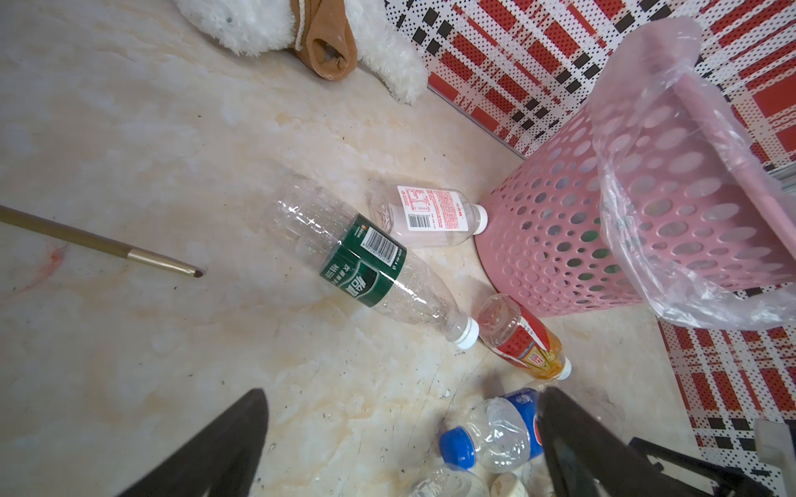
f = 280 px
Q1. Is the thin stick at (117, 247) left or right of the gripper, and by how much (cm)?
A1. 19.7 left

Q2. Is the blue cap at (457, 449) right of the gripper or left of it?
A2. right

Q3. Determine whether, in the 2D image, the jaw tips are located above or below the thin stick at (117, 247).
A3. below

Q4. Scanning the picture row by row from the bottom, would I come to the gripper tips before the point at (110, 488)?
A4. no

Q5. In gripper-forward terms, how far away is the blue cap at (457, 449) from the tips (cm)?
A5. 8.0

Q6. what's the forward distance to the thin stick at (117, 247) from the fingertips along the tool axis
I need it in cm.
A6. 11.0

